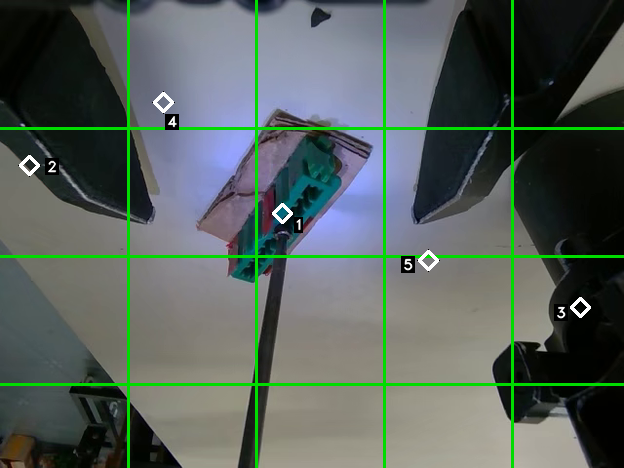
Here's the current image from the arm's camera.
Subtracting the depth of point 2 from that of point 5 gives 6.5 centimetres.
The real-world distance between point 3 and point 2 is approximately 10.4 centimetres.
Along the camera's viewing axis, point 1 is 9.8 centimetres out.
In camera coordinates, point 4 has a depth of 9.0 centimetres.
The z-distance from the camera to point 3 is 7.1 centimetres.
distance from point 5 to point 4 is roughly 9.5 centimetres
